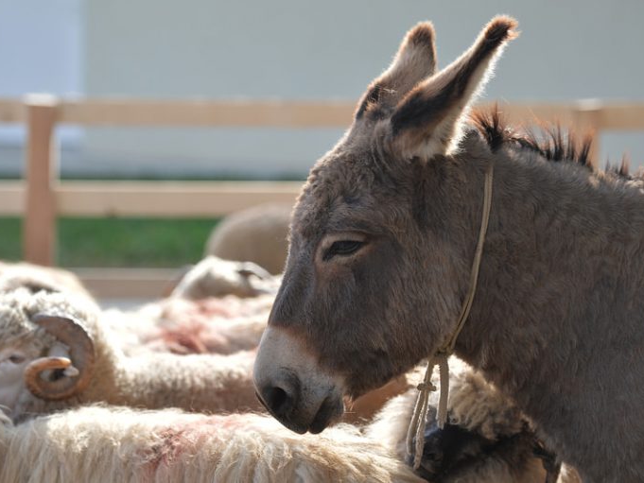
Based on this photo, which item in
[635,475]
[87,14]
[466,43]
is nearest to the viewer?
[635,475]

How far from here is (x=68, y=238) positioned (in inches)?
1153

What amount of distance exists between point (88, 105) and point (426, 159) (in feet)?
36.4

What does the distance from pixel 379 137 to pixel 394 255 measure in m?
0.38

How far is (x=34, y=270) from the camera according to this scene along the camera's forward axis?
13.4 meters

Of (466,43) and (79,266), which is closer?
(79,266)

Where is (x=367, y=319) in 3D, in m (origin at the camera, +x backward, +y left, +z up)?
(-5.91, -0.14, -0.24)

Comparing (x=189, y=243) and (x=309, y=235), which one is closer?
(x=309, y=235)

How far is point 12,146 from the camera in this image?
46.9 m

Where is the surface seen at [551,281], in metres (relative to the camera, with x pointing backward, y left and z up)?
(-5.94, -0.70, -0.12)

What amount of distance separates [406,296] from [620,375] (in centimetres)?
68

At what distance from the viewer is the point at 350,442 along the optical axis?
6.75 m

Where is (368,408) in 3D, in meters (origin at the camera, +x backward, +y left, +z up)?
(-8.65, -0.21, -0.74)

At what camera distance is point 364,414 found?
8611 millimetres

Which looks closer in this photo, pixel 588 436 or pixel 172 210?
pixel 588 436

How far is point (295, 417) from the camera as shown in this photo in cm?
594

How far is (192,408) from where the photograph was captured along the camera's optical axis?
794cm

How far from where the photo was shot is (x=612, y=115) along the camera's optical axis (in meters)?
16.2

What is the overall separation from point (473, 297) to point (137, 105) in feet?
36.2

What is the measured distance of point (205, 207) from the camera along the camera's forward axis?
16.7m

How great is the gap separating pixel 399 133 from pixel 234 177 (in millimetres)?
31792

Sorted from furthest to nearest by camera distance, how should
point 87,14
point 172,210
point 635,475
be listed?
point 87,14 → point 172,210 → point 635,475

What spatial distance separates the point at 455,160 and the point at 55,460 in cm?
170
